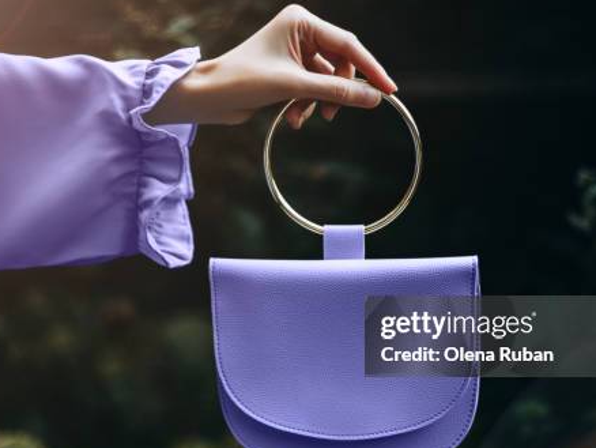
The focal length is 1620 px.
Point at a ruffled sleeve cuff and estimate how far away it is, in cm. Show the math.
Position in the image: (165, 168)
Edges: (165, 56), (165, 266)
Size in pixels = 266 − 56 = 210 px
True size ≈ 14.6 cm
Depth = focal length × true size / size in pixels = 1620 × 14.6 / 210 = 112.6 cm
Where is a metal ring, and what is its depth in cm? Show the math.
Position in the image: (374, 224)
Edges: (267, 184), (422, 161)
Size in pixels = √((422 − 267)² + (184 − 161)²) = 157 px
True size ≈ 10.4 cm
Depth = focal length × true size / size in pixels = 1620 × 10.4 / 157 = 107.3 cm
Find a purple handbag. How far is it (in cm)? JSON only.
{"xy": [324, 353], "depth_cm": 107.3}
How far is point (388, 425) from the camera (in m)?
1.07
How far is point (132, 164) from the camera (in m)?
1.13
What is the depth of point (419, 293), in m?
1.07
